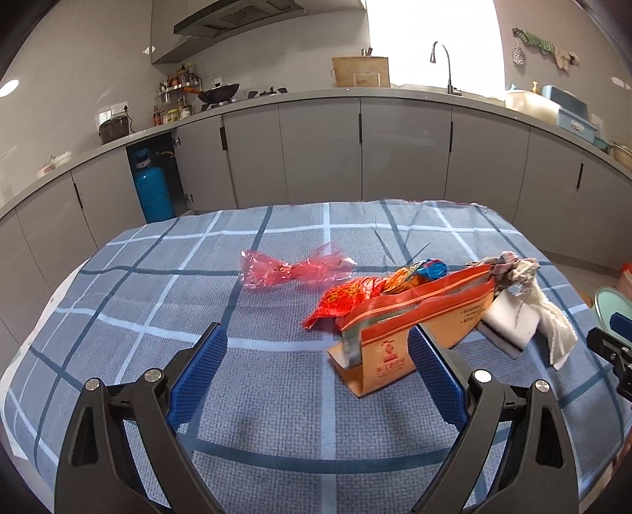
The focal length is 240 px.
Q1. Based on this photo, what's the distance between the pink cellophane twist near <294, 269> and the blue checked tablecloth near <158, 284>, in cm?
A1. 19.9 cm.

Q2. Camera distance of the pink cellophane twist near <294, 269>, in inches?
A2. 9.9 in.

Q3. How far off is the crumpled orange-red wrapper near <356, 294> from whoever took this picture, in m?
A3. 0.204 m.

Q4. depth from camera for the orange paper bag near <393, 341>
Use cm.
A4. 15.6 cm.

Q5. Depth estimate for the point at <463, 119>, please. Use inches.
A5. 31.7 in.

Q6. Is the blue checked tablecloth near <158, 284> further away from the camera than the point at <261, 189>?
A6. No.

